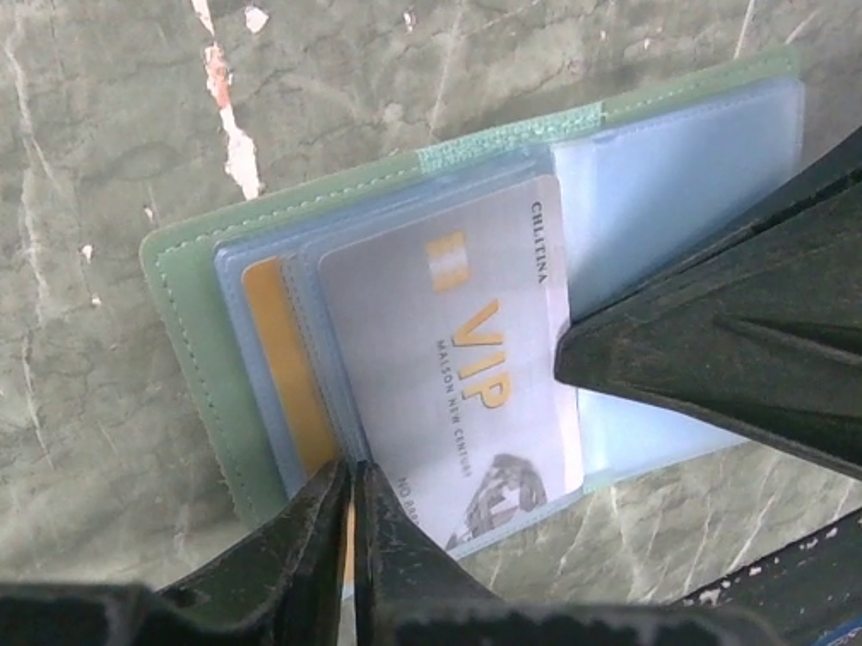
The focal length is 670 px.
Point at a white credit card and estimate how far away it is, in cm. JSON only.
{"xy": [448, 303], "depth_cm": 14.3}
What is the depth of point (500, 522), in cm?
17.4
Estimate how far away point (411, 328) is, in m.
0.142
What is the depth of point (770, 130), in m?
0.162
